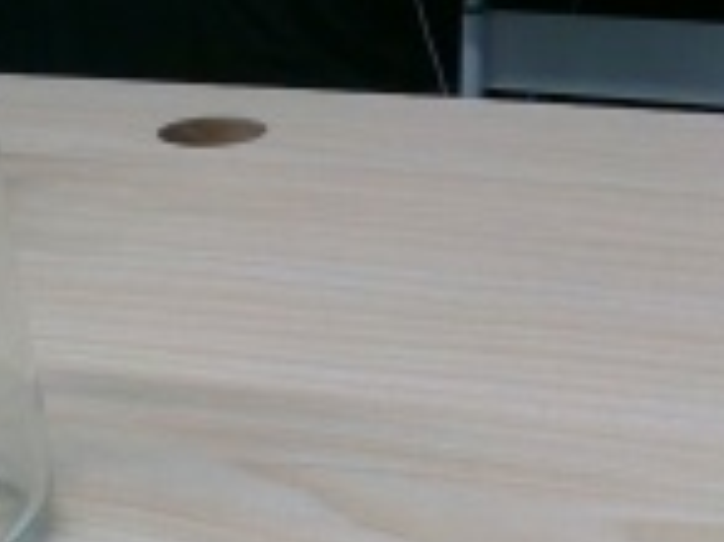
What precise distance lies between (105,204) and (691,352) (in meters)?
0.224

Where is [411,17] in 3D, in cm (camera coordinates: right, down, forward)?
(10.3, -52.3, 230.0)

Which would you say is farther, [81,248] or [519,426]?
[81,248]

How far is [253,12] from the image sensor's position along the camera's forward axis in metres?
2.357

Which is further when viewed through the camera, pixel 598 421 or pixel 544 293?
pixel 544 293

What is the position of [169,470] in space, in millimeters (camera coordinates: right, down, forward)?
(-44, 46, 242)

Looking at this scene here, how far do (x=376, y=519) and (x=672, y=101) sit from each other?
1946 mm

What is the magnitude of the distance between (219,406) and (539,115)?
0.301 metres

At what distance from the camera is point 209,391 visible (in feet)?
0.904

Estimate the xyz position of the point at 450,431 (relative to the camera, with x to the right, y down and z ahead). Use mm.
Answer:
(21, 39, 257)

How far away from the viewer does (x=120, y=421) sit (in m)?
0.262

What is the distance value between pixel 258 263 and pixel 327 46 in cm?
206.8

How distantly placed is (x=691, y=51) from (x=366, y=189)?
1729 millimetres

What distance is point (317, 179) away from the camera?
43.5 centimetres

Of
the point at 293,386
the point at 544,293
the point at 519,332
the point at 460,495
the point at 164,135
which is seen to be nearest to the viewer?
the point at 460,495

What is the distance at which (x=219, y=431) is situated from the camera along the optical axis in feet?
0.848

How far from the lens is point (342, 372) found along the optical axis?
0.939 ft

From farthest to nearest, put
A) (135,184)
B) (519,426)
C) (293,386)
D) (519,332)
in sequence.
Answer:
(135,184) → (519,332) → (293,386) → (519,426)

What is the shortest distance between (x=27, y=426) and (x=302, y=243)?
7.00 inches

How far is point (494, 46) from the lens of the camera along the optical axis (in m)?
2.098

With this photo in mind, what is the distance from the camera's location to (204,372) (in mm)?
287

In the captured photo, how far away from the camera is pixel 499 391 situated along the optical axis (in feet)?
0.900

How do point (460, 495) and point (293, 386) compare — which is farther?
point (293, 386)
